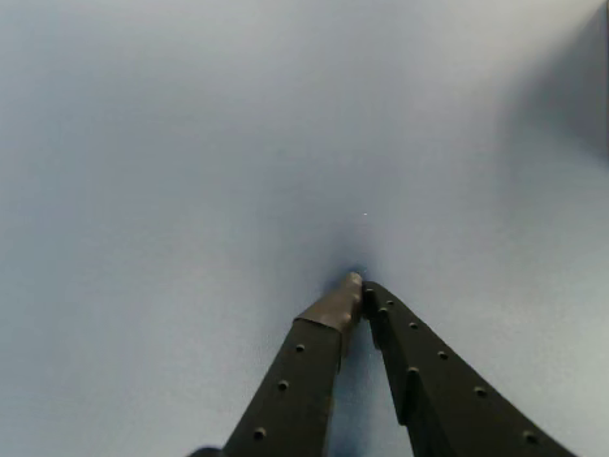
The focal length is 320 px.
Query: how far away is pixel (469, 249) from the camera in this shot
In m, please. Digits only.
Result: 0.141
Query: How far back from the lens is pixel (604, 77) (m)? Digits only.
Result: 0.134
Query: What's the z-distance of pixel (518, 236) from the camera (m)? Digits only.
Result: 0.138
Query: Tell me the distance from the viewpoint to pixel (457, 198). In m, please. Digits only.
Result: 0.141
Query: How far is pixel (202, 143) to pixel (469, 249) (m)? Digits only.
Result: 0.132
Query: Find the depth of pixel (254, 311). In m, please. Digits only.
Result: 0.150
Query: How far does the camera sit from pixel (230, 76) (m)? Digits only.
Result: 0.152
